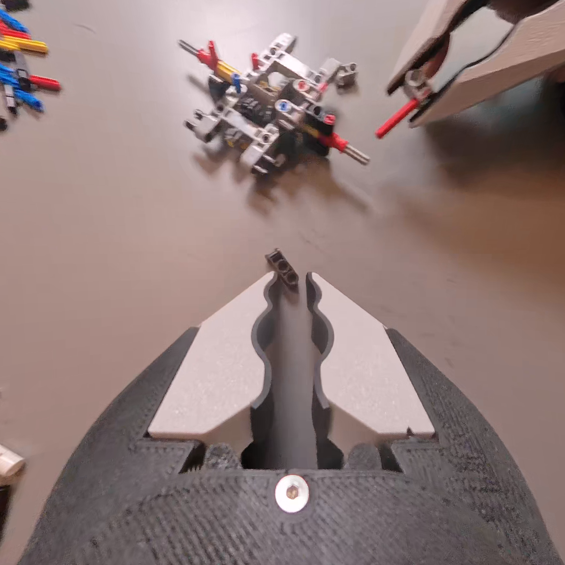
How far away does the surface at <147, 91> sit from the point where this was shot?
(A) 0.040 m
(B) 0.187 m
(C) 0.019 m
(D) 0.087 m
(B)
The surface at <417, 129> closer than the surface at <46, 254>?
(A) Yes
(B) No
(B)
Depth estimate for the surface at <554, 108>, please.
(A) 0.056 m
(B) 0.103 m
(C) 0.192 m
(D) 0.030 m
(C)
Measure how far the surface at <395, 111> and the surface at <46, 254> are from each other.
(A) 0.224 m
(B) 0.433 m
(A)
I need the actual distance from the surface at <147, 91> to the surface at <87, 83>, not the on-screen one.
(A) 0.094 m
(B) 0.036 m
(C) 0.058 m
(B)
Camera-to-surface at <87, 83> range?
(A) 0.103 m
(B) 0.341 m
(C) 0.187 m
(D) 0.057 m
(C)
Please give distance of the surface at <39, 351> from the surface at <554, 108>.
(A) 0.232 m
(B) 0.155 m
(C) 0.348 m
(C)
